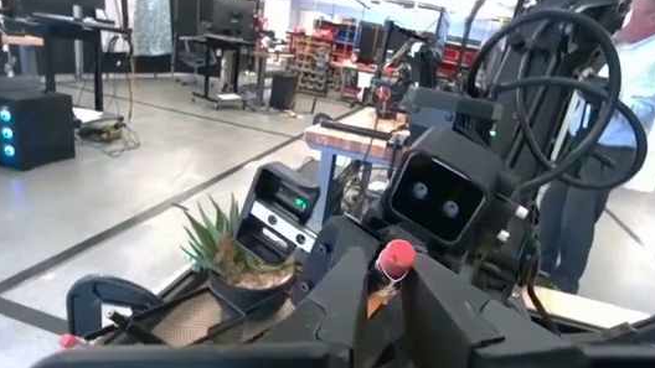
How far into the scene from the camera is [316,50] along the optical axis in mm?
5142

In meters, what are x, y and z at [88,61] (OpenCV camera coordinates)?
(-2.322, -1.194, 4.110)

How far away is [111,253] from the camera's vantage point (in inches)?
80.51

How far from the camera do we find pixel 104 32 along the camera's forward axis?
12.432ft

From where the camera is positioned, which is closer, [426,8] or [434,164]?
[434,164]

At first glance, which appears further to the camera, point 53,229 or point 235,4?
point 235,4

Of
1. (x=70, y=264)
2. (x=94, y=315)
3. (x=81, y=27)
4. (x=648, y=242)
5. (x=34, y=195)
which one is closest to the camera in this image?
(x=94, y=315)

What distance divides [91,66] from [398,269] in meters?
4.76

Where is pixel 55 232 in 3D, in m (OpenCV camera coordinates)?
(-1.402, 0.252, 2.151)

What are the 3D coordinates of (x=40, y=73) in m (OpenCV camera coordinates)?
(-2.271, -0.872, 3.361)

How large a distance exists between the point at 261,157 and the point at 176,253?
1.77 m

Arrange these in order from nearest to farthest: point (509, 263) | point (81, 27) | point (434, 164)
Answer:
point (434, 164)
point (509, 263)
point (81, 27)

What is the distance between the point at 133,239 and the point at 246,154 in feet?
5.81

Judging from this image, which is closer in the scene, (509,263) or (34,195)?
(509,263)

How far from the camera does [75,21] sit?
342.1cm

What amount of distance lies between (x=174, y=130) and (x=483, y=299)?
4.43 meters

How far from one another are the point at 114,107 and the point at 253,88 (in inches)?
67.97

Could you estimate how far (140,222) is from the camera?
2.37 metres

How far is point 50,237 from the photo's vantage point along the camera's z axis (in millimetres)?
2108

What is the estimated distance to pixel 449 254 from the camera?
0.21 metres

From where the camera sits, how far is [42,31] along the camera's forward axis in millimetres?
3230

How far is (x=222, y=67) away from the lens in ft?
17.94

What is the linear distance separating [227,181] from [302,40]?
2.74 m
